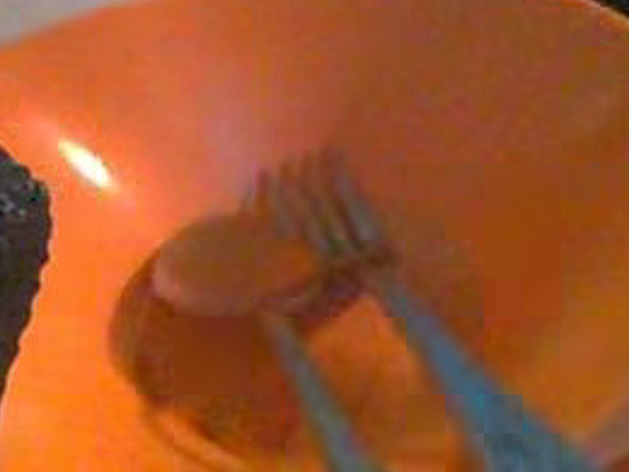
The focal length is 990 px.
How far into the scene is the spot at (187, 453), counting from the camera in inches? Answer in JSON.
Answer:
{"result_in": 8.1}
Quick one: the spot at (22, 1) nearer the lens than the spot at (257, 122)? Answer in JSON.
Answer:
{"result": false}
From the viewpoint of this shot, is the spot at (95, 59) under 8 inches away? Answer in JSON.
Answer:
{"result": false}
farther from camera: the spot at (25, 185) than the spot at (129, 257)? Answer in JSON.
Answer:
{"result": false}
